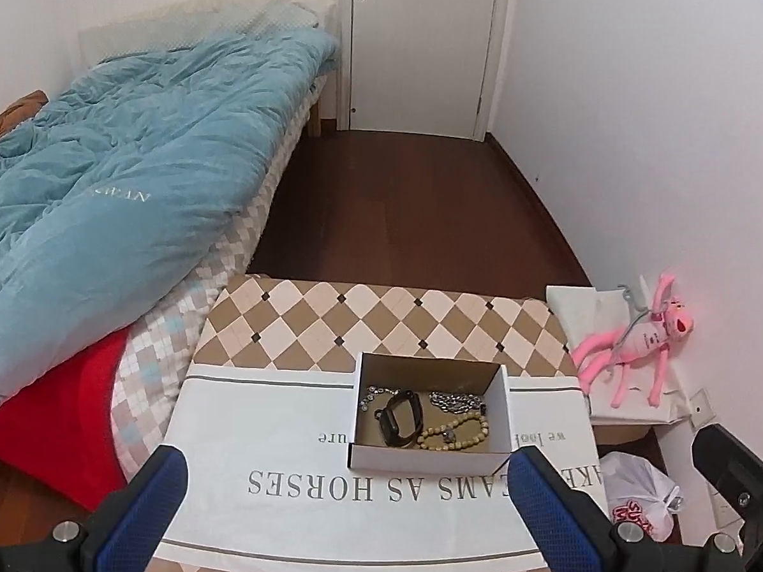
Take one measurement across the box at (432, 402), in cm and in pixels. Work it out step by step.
Actual size ≈ 14.0 cm
Endpoints: (428, 475), (436, 358)
Apparent size = √((436 − 428)² + (475 − 358)²) = 117 px
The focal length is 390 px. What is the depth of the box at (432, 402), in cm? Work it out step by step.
Distance from the camera = focal length × actual size / apparent size = 390 × 14.0 / 117 = 46.7 cm
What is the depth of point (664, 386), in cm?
76.6
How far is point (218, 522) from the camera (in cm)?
39.1
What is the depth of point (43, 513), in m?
0.734
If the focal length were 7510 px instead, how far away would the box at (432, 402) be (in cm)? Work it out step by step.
Distance from the camera = focal length × actual size / apparent size = 7510 × 14.0 / 117 = 898.6 cm
